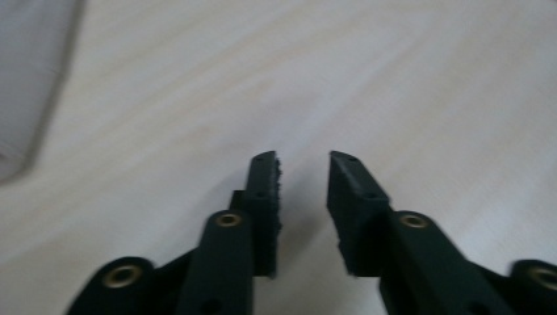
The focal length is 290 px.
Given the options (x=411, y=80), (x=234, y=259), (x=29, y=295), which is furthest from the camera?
(x=411, y=80)

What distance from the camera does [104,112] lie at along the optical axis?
0.14 meters

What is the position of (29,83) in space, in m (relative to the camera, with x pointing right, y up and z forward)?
(-0.134, 0.040, 0.152)

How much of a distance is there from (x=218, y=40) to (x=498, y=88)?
0.15 m

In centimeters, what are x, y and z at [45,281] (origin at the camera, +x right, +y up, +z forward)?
(-9.4, -5.0, 11.4)

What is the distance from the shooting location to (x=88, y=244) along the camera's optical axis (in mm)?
119

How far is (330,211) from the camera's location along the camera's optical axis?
0.11 meters

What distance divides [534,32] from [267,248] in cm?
19.5

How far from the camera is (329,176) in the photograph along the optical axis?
0.10 metres

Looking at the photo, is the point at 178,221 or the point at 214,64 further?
the point at 214,64

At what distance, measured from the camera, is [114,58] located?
0.16m

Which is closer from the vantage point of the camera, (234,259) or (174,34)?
(234,259)

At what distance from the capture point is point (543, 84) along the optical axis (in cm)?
14.6

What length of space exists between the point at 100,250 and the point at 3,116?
9.2cm

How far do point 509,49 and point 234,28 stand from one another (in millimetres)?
154

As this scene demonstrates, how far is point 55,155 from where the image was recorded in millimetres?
135

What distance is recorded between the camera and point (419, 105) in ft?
0.47
